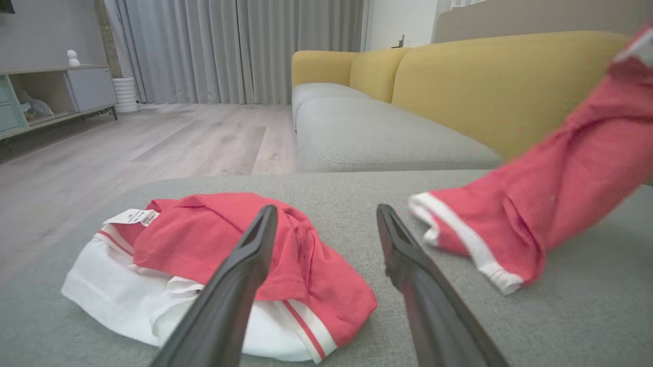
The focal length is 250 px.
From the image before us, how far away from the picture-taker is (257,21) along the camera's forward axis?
3.006 metres

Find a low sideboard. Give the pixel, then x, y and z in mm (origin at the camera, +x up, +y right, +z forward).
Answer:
[51, 92], at (779, -2072, 1755)

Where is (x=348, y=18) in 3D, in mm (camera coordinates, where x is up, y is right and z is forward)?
(2270, 277, 3139)

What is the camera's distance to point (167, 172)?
4.317 feet

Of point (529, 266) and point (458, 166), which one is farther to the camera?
point (458, 166)

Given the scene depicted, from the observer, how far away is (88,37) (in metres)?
2.304

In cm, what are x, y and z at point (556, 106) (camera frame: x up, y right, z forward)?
(22.8, 58.9, 61.2)

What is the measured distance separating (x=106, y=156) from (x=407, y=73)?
6.159 ft

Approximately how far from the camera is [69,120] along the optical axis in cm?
221.6

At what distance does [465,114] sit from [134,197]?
103.4 centimetres

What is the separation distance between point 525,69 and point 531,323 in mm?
786

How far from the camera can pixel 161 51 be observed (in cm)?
297.6

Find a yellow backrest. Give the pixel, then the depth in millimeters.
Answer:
(500, 86), 770 millimeters

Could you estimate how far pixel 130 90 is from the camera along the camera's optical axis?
2513mm

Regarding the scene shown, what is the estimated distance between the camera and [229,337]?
2.65 inches

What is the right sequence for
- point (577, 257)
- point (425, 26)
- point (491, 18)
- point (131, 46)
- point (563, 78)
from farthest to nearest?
point (131, 46), point (425, 26), point (491, 18), point (563, 78), point (577, 257)

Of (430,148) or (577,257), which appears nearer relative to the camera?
(577,257)

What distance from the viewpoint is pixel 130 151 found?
1.594 m

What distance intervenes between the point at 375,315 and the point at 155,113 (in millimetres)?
3248
